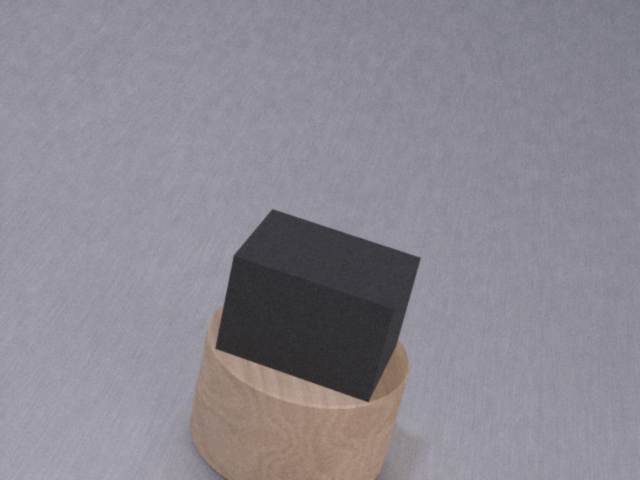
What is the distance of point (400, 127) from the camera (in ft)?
1.737

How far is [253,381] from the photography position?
0.971ft

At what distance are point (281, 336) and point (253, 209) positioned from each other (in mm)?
144

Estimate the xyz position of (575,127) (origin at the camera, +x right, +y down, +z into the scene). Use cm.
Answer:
(11.6, -5.1, 57.2)

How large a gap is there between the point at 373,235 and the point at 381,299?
0.151 metres

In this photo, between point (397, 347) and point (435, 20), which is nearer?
point (397, 347)

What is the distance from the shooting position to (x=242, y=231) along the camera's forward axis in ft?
1.383

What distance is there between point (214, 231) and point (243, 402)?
0.128 metres

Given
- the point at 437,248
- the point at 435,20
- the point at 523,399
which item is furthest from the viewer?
the point at 435,20

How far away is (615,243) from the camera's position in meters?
0.473

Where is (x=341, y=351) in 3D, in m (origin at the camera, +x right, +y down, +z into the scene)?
(0.005, 0.026, 0.294)

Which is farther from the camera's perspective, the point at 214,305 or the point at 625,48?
the point at 625,48

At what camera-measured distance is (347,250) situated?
306mm

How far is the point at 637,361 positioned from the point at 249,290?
160mm

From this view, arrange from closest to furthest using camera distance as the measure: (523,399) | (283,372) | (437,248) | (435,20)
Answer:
(283,372), (523,399), (437,248), (435,20)

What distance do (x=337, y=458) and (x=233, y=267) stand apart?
0.053 meters

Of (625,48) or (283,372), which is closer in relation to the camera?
(283,372)

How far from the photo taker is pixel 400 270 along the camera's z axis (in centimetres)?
30.2

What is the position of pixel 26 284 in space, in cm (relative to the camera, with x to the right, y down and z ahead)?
(-8.5, 1.3, 36.7)

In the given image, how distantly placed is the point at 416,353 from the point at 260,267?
10.0 centimetres

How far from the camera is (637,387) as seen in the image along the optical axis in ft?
1.267

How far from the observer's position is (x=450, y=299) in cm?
41.0

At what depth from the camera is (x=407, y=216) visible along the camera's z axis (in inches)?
18.00
